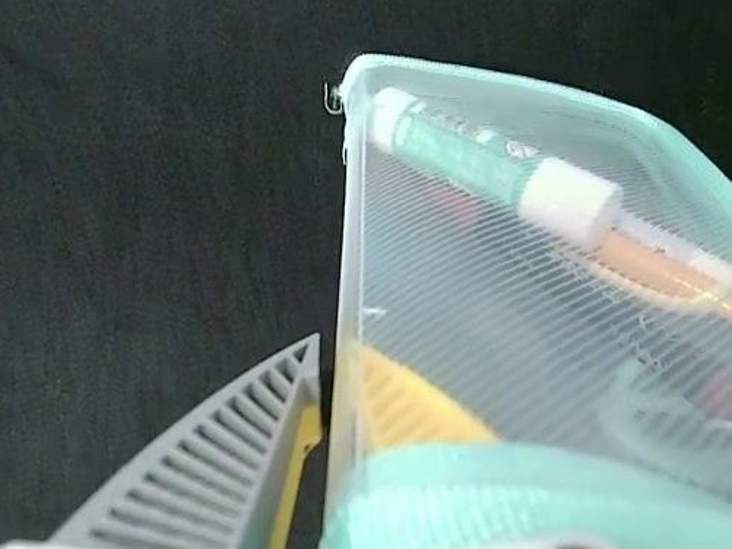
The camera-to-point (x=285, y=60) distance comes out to 0.23 m.
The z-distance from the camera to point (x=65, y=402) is 0.26 m.
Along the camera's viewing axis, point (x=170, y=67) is 0.23 m out.
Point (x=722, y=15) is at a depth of 0.23 m.
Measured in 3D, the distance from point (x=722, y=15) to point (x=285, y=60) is 0.16 m.
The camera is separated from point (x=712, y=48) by 0.24 m.
